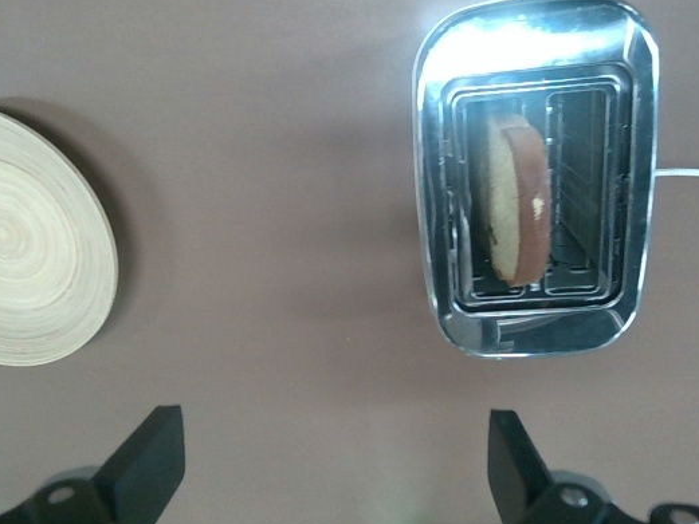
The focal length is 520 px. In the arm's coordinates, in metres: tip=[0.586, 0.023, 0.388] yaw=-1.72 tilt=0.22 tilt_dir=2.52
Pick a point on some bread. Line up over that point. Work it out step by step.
Bread: pixel (511, 197)
Where the gripper would land: (399, 175)
Gap right in the image ≈ 0.076 m
Gap up in the image ≈ 0.033 m, ignoring height (the point only appears below the landing spot because of the viewpoint)
Image right, in the arm's axes = (cos(yaw), sin(yaw)) = (cos(-1.72), sin(-1.72)) = (-0.149, -0.989)
Image up, in the arm's axes = (-sin(yaw), cos(yaw)) = (0.989, -0.149)
Move = gap right · image right + gap up · image up = 0.076 · (-0.149, -0.989) + 0.033 · (0.989, -0.149) = (0.021, -0.080) m
Goal = tip + move = (0.586, 0.023) + (0.021, -0.080) = (0.607, -0.057) m
Distance to move = √(0.021² + (-0.080)²) = 0.083 m
Lined up already (within 0.02 m)? 0.083 ≥ 0.02, so no
